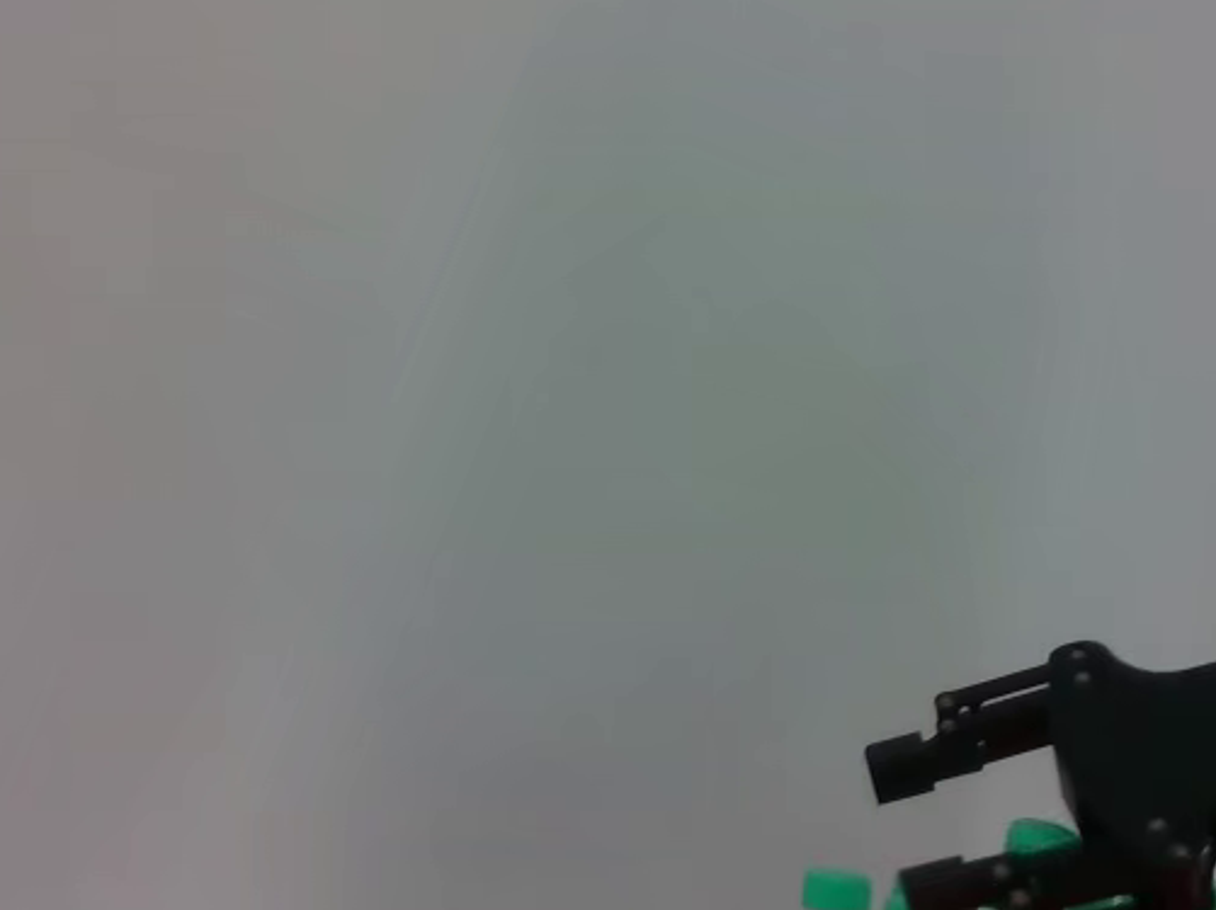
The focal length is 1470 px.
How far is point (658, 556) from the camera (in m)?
0.60
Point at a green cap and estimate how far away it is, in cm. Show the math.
Position in the image: (833, 891)
Edges: (805, 889), (870, 897)
Apparent span = √((870 - 805)² + (897 - 889)²) = 65 px
True span ≈ 1.5 cm
Depth = focal length × true span / apparent span = 1470 × 1.5 / 65 = 33.9 cm
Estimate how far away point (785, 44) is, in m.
0.60
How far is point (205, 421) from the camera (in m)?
0.55
